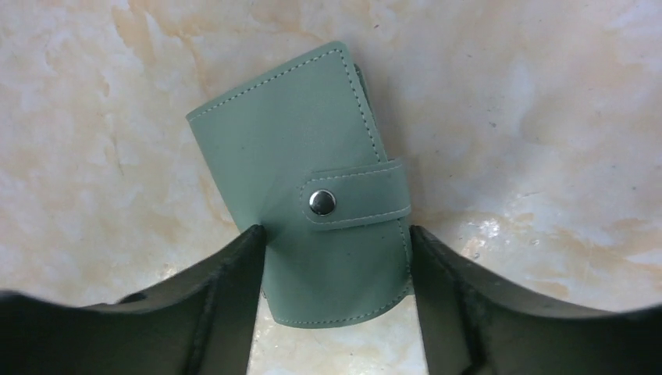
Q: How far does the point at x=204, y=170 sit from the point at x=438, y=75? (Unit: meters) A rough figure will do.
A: They're about 0.11 m apart.
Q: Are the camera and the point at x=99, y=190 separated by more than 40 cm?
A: No.
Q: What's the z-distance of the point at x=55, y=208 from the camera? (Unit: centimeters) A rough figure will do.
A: That's 18 cm.
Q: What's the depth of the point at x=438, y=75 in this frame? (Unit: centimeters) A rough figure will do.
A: Maybe 13 cm.
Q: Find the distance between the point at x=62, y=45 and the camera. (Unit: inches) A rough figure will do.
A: Its depth is about 6 in.
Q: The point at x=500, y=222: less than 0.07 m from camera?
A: No.
